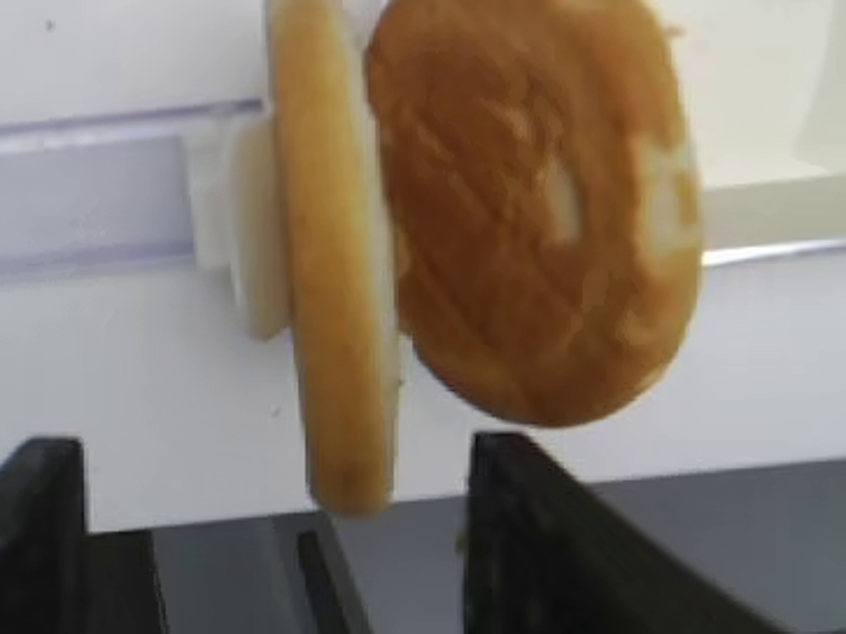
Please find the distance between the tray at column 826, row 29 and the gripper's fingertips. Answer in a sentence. Measured from the fingertips, the tray at column 826, row 29 is 0.196 m away.
